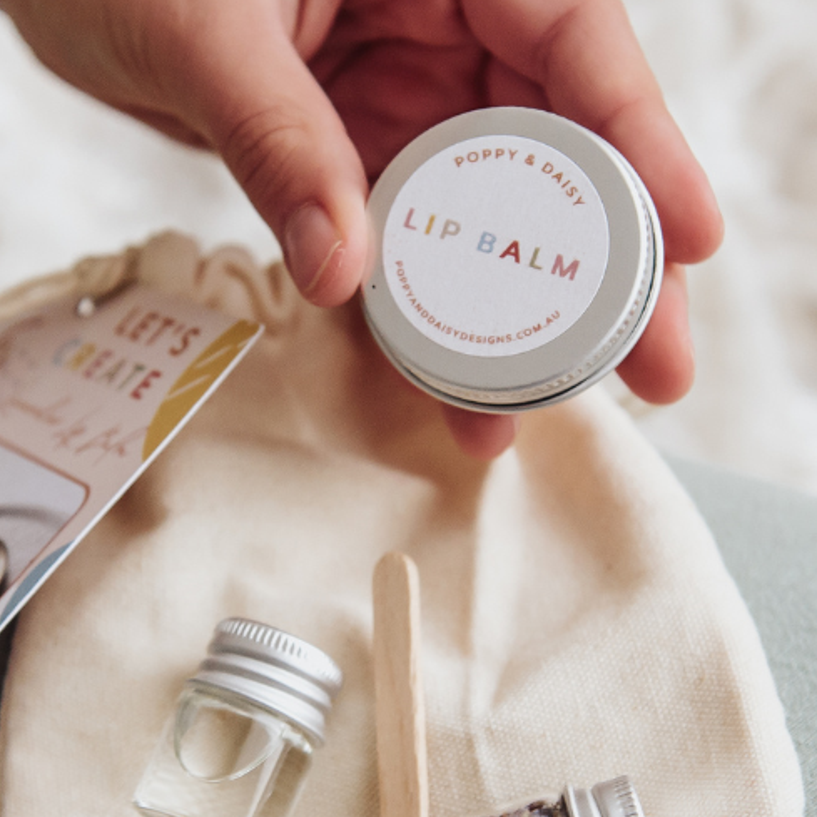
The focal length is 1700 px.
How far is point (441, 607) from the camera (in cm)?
30.6
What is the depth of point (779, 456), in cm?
46.8
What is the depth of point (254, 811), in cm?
28.8
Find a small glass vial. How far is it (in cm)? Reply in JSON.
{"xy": [239, 742], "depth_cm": 29.4}
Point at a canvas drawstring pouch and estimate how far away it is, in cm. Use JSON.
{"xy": [507, 717], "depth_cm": 28.6}
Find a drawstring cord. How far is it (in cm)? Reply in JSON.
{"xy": [29, 299], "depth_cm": 34.3}
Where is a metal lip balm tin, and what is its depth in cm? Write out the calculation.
Pixel: (510, 258)
Opposite edges: (455, 406), (567, 121)
Size in the image = √((567 - 455)² + (406 - 121)²) = 306 px
Real size ≈ 5.3 cm
Depth = focal length × real size / size in the image = 1700 × 5.3 / 306 = 29.4 cm
